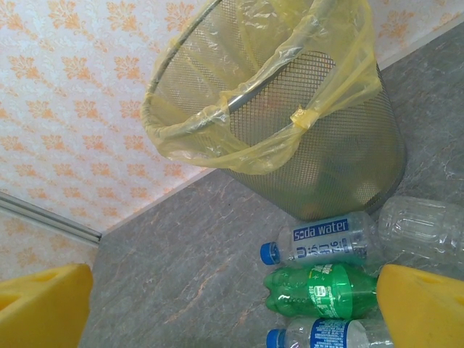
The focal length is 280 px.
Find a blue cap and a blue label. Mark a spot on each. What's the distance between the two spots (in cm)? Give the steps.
Blue cap: pixel (270, 250), depth ≈ 41.4 cm
Blue label: pixel (329, 333), depth ≈ 29.7 cm
Offset across the image ≈ 7.4 cm
Depth offset = 41.4 − 29.7 = 11.7 cm
Straight-line distance = √(offset across the image² + depth offset²) = √(7.4² + 11.7²) = 13.8 cm
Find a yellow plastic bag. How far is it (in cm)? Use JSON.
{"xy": [274, 30], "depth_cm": 39.7}
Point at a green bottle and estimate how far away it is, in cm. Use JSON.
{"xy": [337, 290], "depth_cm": 31.1}
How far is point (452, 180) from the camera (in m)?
0.346
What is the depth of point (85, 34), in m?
0.487
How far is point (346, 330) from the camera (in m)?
0.289
